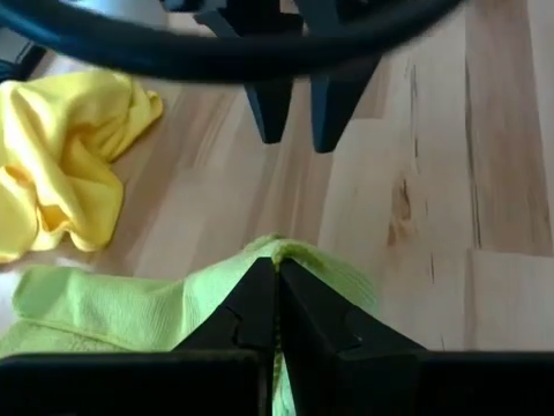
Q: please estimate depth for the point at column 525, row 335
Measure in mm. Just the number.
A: 206
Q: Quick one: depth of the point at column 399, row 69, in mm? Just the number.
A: 322
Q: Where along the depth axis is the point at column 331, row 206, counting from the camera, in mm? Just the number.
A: 270
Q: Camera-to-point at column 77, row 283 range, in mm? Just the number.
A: 271
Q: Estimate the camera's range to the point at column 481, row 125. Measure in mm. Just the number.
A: 277
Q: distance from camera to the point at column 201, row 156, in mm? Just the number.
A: 323
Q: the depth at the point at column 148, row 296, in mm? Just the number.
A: 251
